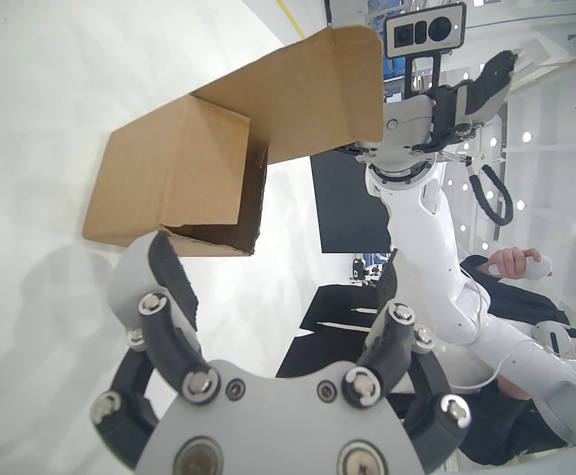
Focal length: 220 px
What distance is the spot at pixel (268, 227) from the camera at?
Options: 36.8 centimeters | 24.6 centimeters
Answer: 36.8 centimeters
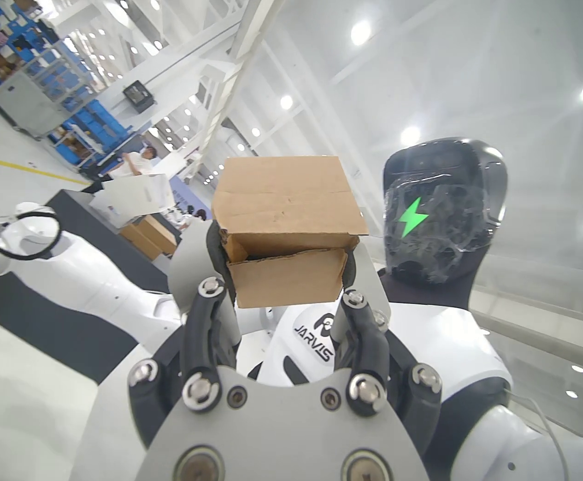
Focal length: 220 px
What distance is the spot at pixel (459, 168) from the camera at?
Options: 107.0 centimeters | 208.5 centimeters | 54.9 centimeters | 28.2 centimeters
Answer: 28.2 centimeters
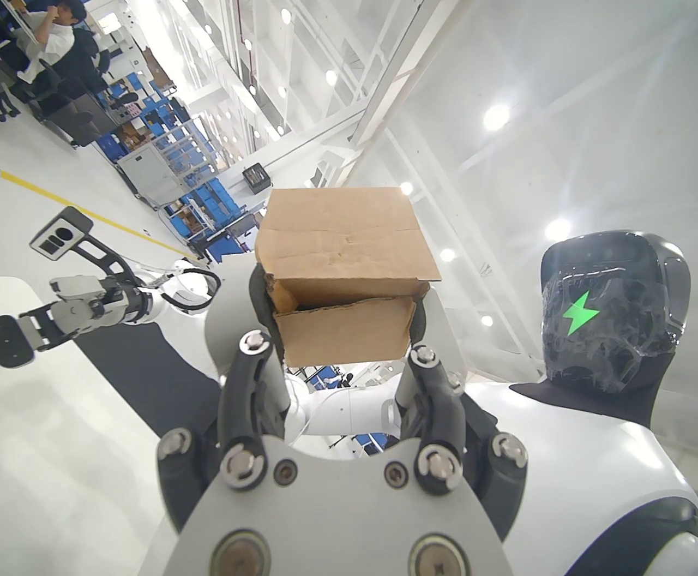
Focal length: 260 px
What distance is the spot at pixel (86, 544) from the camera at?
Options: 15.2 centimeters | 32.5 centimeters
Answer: 32.5 centimeters
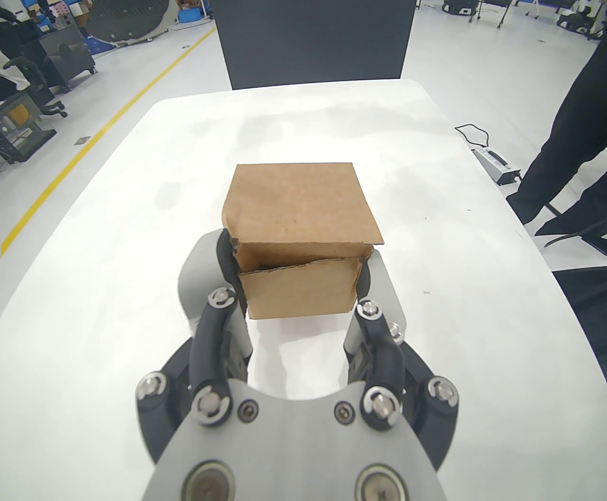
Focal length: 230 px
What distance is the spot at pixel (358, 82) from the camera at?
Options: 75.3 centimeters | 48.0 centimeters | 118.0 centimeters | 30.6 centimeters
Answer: 48.0 centimeters
